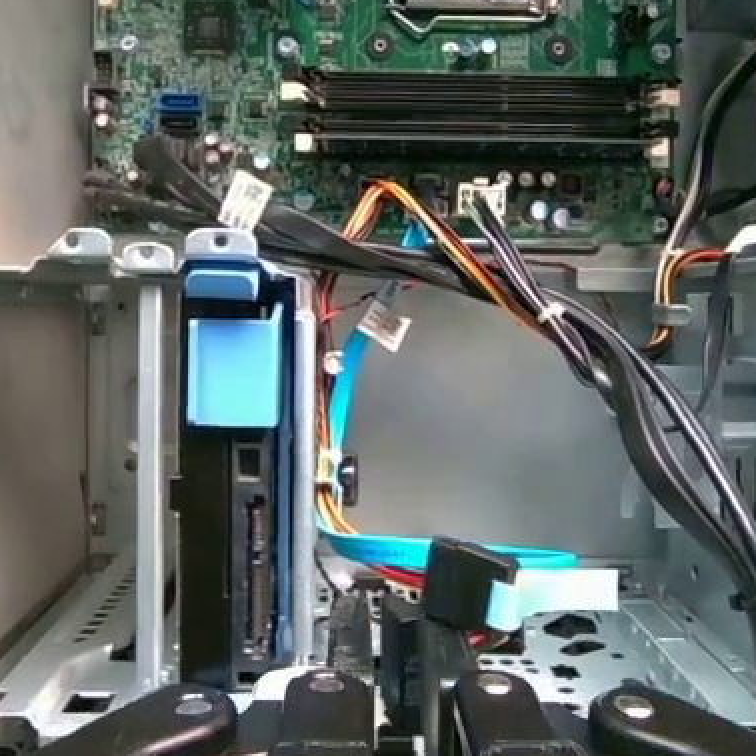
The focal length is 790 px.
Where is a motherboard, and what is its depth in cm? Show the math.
Location: (435, 11)
Edge pixels: (95, 39), (677, 39)
Size in pixels = 677 - 95 = 582 px
True size ≈ 24.4 cm
Distance = focal length × true size / size in pixels = 790 × 24.4 / 582 = 33.1 cm
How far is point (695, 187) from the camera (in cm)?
32.5
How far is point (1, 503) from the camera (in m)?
0.249
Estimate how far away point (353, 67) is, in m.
0.330
